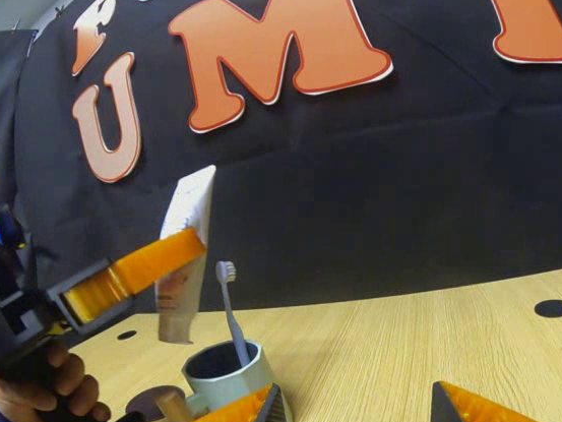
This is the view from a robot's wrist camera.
- I'd like the distance from the camera to the desktop seen at column 509, row 354.
- 237 mm
- Identify the one closer to the camera: pixel column 527, row 251 or pixel column 303, row 237.
- pixel column 527, row 251
- Please tell me the depth of pixel column 547, row 201 as seen from the camera.
- 360 mm
- Compare the depth of pixel column 533, row 413 and pixel column 509, row 38; which is closer to the camera?
- pixel column 533, row 413
- What's the length of the vector from pixel column 303, row 237 to the desktop seen at column 509, row 354?
- 379 mm
- Give me the depth of pixel column 535, row 87.
- 322 mm
- Estimate how far from the lens pixel column 254, row 111 is.
- 512 mm
